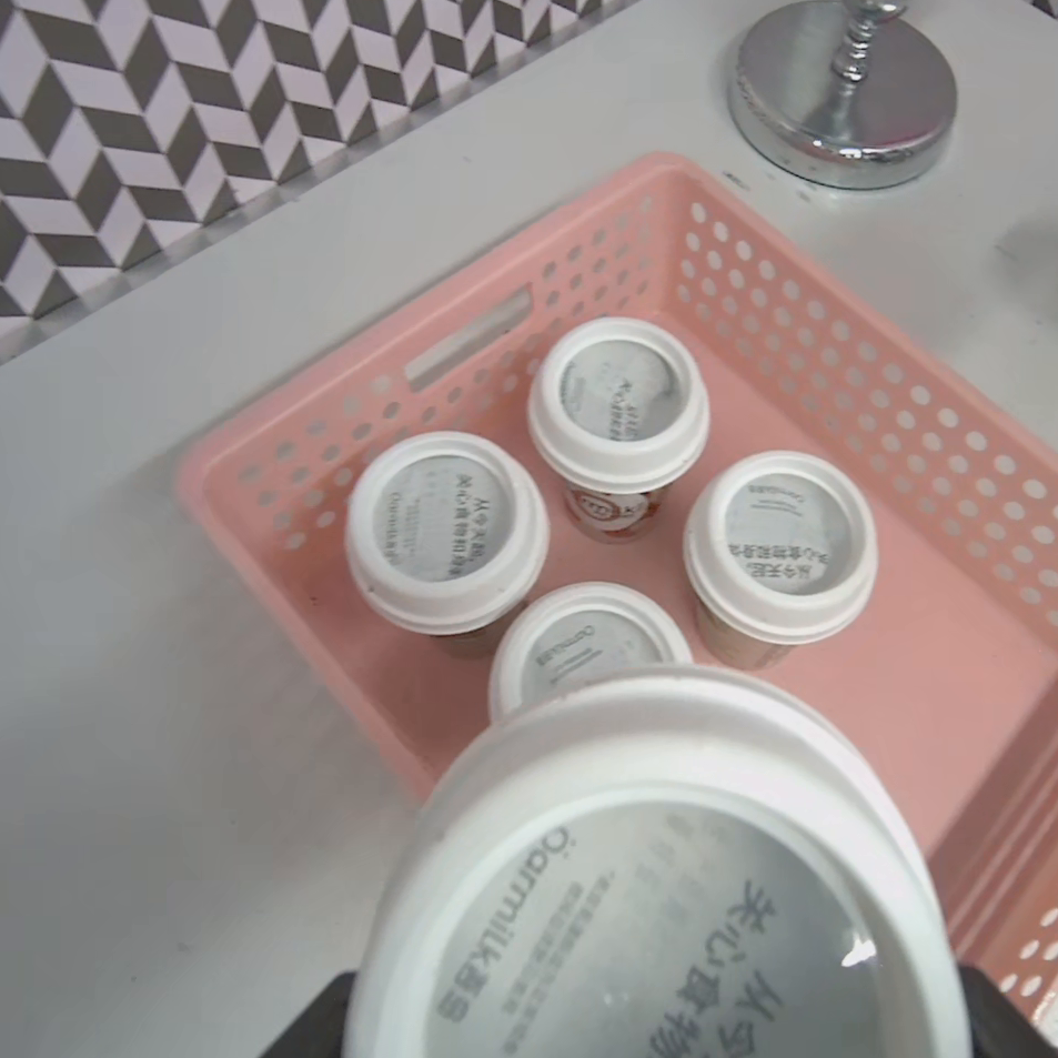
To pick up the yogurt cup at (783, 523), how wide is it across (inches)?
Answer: About 2.8 in
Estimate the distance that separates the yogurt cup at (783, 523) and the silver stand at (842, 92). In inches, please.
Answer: About 13.7 in
